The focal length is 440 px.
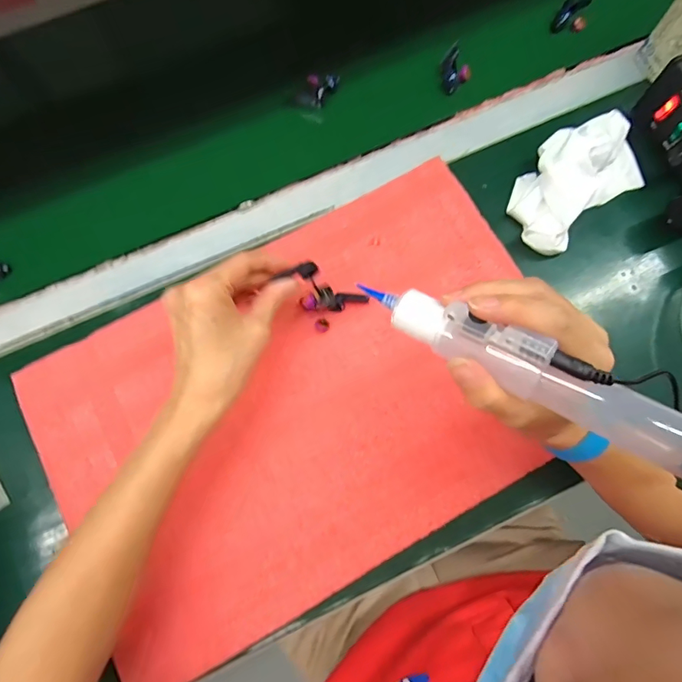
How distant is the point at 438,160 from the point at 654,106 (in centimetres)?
19.3

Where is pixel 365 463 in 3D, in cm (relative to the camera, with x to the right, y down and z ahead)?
(1.9, 9.5, 33.8)

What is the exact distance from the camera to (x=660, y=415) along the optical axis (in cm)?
19.0

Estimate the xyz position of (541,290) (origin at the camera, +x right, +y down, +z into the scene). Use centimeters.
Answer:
(10.0, -2.5, 21.5)

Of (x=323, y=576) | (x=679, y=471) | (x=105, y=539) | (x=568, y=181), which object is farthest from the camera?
(x=568, y=181)

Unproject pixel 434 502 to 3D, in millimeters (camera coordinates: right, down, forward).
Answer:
(71, 121, 328)

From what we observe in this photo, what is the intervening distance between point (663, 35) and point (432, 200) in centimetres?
25.4

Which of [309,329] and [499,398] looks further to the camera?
[309,329]

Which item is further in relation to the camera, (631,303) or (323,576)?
(631,303)

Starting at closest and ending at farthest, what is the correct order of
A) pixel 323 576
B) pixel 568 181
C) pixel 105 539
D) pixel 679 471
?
pixel 679 471
pixel 105 539
pixel 323 576
pixel 568 181

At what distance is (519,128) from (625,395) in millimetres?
311

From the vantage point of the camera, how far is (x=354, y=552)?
0.322 m

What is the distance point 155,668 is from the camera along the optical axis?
1.039 ft

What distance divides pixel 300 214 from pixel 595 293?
0.267 meters

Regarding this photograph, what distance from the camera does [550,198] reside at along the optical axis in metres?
0.364

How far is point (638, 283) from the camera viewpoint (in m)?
0.372

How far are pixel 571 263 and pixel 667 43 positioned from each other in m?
0.219

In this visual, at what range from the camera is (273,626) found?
316 millimetres

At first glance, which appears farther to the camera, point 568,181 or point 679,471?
point 568,181

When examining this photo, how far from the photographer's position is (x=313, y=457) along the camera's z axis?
0.339 metres

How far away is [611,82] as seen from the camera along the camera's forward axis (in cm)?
41.7

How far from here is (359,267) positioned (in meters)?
0.374

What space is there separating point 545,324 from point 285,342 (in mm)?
211
